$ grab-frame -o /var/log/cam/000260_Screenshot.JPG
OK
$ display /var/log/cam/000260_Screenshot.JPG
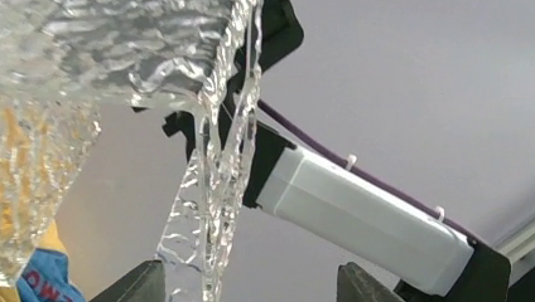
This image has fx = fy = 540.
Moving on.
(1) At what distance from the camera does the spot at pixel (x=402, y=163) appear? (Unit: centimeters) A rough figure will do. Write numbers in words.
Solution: Seventy-seven centimetres
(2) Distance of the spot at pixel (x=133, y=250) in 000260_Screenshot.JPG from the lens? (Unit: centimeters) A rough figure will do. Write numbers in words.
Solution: Seventy-four centimetres
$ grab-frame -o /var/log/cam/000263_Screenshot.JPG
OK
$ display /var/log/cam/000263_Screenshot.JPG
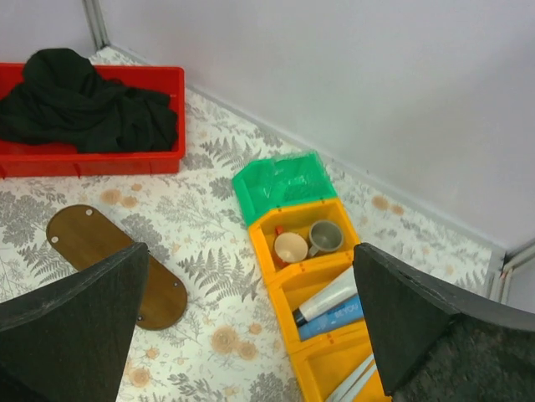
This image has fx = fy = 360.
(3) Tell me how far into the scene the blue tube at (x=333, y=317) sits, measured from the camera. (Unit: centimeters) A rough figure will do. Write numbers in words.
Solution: Sixty centimetres
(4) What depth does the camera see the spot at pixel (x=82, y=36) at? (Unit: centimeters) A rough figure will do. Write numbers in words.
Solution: Ninety-six centimetres
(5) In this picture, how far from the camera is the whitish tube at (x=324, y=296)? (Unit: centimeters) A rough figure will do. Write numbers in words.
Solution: Sixty-one centimetres
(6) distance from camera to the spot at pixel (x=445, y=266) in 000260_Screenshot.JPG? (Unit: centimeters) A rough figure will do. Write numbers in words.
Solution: Forty-three centimetres
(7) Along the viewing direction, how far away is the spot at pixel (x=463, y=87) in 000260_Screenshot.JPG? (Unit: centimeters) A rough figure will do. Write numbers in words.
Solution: Seventy-eight centimetres
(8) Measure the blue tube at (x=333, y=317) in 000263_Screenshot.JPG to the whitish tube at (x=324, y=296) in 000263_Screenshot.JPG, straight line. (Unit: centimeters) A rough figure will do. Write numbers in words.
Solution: Four centimetres
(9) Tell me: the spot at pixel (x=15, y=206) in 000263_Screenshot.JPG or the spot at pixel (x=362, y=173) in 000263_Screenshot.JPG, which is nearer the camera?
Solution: The spot at pixel (x=15, y=206) in 000263_Screenshot.JPG
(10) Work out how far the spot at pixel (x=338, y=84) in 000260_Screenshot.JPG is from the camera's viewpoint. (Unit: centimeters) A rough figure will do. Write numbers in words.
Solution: Seventy-five centimetres
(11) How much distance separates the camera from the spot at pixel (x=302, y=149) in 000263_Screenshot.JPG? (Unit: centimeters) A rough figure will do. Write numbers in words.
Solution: Eighty-eight centimetres
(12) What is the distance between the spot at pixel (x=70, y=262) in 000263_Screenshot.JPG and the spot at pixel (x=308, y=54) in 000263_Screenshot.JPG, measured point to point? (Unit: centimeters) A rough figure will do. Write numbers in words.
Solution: Sixty centimetres
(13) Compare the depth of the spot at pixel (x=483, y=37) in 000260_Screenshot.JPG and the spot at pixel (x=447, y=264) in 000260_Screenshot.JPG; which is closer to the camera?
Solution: The spot at pixel (x=447, y=264) in 000260_Screenshot.JPG
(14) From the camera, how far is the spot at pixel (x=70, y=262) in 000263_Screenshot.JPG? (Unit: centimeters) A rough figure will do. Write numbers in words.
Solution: Sixty-one centimetres
